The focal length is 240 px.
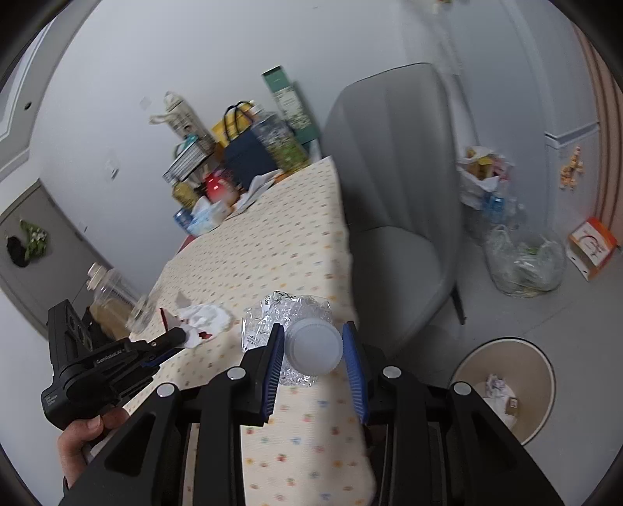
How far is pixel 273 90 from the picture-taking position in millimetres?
750

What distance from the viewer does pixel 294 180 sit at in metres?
0.58

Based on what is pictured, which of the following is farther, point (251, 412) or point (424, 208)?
point (424, 208)

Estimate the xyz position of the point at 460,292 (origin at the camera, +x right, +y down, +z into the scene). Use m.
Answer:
(0.646, 0.112, 0.893)

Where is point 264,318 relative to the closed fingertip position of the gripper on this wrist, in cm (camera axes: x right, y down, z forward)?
(-3.3, -0.1, 3.0)

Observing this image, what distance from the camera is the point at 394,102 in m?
0.46

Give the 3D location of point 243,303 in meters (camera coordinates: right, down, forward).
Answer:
(-0.099, 0.054, 0.338)

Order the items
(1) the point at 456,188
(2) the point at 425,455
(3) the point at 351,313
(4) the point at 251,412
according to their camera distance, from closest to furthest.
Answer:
(2) the point at 425,455
(4) the point at 251,412
(3) the point at 351,313
(1) the point at 456,188

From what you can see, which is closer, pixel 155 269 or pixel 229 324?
pixel 229 324

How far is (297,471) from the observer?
14.0 centimetres

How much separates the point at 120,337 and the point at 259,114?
0.90 m

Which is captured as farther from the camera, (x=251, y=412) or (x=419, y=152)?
(x=419, y=152)

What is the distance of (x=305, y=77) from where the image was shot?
76.4 cm

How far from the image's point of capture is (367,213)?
0.77m

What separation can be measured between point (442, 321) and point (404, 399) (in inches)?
38.23

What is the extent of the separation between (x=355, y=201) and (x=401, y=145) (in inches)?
10.74

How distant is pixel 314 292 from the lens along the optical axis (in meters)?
0.28

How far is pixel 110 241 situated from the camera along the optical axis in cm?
133.6

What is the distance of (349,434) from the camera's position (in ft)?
0.58

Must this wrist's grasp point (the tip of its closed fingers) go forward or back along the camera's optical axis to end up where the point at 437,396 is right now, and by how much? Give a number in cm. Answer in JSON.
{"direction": "back", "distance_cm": 6.3}

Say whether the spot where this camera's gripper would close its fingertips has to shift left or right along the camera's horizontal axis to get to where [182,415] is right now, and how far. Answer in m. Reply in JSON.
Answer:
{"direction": "left", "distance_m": 0.044}

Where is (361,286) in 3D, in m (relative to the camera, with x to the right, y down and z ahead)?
(0.138, 0.054, 0.649)

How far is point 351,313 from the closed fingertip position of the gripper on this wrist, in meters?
0.15

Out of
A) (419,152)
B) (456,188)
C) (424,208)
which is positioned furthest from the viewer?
(424,208)

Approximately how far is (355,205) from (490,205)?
56.3 cm

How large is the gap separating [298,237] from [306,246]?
0.121 feet

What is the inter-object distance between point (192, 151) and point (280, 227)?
0.74 meters
